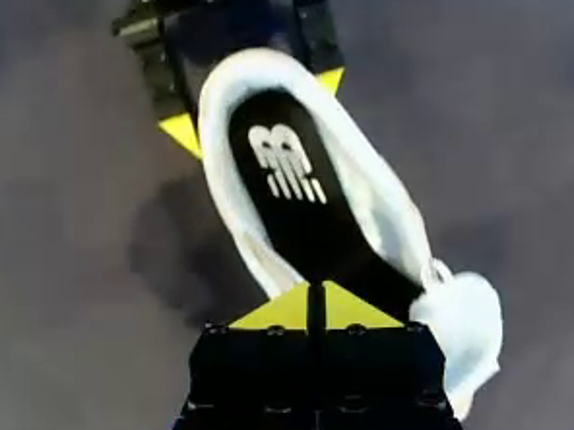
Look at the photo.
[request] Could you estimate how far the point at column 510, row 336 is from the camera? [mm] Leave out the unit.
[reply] 311
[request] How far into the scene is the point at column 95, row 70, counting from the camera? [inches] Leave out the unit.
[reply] 11.3
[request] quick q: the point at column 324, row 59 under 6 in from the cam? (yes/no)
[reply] no
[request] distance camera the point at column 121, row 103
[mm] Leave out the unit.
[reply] 289
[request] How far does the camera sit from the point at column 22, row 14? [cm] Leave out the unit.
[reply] 28.0
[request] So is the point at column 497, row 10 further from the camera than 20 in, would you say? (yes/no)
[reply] no
